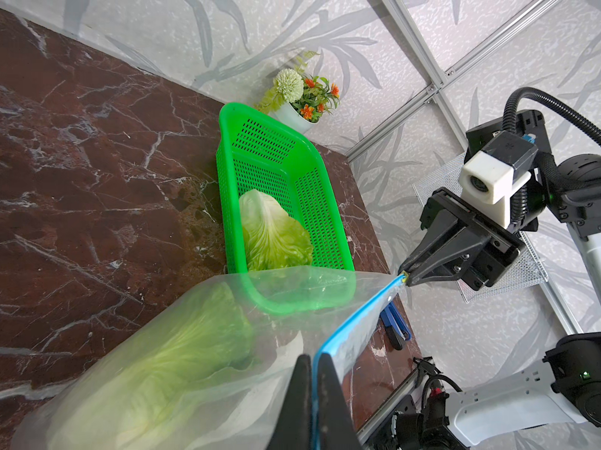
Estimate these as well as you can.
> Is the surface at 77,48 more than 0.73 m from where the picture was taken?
No.
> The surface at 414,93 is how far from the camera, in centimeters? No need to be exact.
Roughly 82 cm.
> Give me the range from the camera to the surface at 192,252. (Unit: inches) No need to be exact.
Roughly 16 in.
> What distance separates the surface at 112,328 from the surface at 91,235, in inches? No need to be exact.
Roughly 4 in.
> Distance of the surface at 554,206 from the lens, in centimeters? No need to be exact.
Roughly 25 cm.
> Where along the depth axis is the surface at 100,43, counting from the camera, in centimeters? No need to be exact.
Roughly 47 cm.
